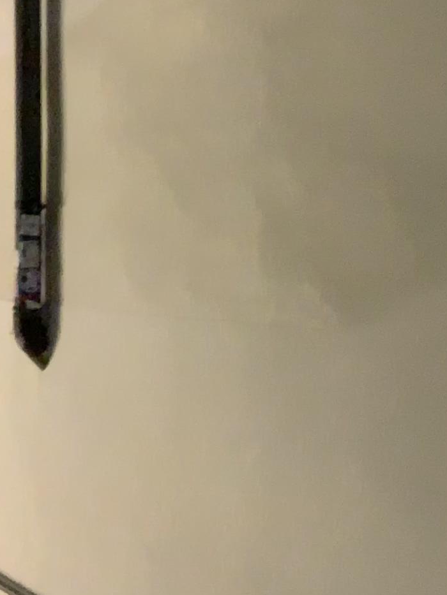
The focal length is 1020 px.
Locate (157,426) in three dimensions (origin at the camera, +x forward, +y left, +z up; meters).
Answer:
(3.40, 0.21, -0.42)

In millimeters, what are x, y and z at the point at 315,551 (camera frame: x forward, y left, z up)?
(2795, -248, -677)

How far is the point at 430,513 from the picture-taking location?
96.5 inches

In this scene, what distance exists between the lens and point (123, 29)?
11.3ft

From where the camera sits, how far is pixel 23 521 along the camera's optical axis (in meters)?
4.23

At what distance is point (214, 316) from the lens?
3.10 meters

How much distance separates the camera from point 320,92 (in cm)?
267

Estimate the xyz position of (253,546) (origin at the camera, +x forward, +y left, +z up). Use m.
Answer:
(3.03, -0.09, -0.72)

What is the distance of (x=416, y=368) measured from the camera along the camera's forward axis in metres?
2.46

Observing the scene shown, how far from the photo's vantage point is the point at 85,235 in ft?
12.3

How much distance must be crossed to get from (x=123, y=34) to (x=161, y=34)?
0.78 feet

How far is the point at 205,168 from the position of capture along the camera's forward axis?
3.10 m

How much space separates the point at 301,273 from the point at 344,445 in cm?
47

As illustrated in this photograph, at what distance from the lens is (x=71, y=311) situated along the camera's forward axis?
12.6ft
